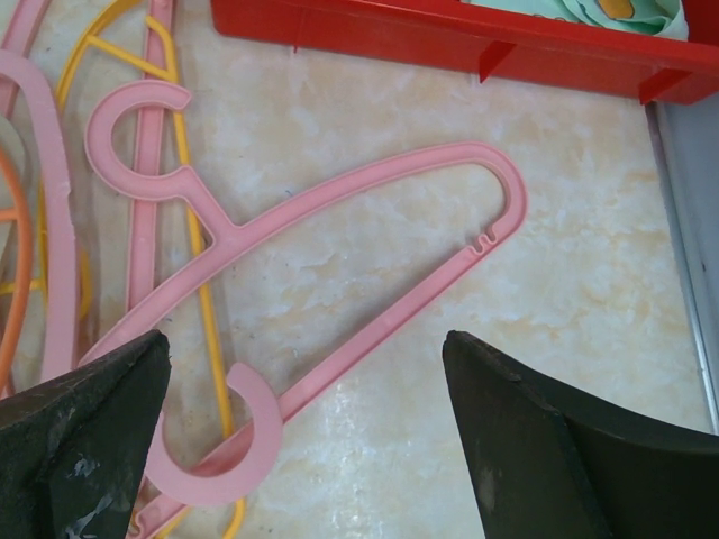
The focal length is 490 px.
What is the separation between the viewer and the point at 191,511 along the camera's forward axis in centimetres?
27.9

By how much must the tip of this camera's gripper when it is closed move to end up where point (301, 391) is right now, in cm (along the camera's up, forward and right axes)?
(-5.2, 14.3, -2.0)

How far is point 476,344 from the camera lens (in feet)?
0.427

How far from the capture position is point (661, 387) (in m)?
0.383

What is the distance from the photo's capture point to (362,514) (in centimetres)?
30.7

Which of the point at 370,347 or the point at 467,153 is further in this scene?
the point at 467,153

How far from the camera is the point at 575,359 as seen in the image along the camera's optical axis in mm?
368

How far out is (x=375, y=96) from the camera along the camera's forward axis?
367 millimetres

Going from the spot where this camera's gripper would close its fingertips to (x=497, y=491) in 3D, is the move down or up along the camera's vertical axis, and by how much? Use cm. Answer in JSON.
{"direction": "down", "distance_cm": 2.8}

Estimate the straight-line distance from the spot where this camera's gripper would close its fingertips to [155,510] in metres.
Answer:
0.181

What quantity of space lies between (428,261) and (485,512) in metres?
0.245

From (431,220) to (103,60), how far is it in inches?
10.01

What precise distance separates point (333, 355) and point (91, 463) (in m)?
0.212

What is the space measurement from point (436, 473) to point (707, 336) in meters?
0.253

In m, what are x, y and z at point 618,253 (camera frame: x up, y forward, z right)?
(0.013, 0.397, 0.203)

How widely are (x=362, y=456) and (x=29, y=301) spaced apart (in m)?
0.228

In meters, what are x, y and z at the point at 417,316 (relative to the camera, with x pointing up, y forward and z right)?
(-0.032, 0.343, 0.039)

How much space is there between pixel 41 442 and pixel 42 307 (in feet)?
0.809

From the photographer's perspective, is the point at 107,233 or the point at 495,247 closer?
the point at 107,233

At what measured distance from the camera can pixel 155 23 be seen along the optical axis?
0.314 metres

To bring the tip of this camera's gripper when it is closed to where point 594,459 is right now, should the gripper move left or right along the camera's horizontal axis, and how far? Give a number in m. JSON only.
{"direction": "right", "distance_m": 0.050}

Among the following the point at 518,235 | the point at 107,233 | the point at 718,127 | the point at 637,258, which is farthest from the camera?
the point at 718,127

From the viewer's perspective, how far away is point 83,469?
89 millimetres

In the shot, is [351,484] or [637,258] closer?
[351,484]

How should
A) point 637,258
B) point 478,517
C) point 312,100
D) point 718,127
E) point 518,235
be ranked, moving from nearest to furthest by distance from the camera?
point 478,517 → point 312,100 → point 518,235 → point 637,258 → point 718,127

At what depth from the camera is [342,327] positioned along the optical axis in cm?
32.7

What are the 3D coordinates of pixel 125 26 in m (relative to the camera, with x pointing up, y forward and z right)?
(0.170, 0.325, -0.163)
